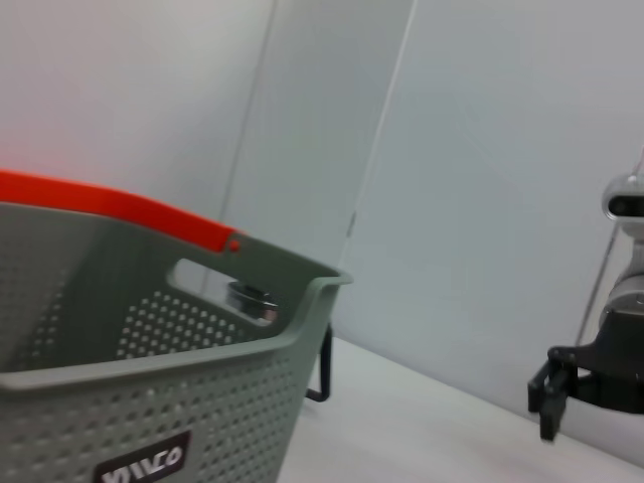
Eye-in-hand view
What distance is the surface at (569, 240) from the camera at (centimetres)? 91.0 cm
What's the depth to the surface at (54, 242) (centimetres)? 49.8 cm
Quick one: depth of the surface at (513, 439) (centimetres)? 79.8 cm
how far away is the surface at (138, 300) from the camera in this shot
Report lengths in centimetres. 53.1 cm
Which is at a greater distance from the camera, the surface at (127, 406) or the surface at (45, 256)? The surface at (45, 256)
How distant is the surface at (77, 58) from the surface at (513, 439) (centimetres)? 67.1 cm
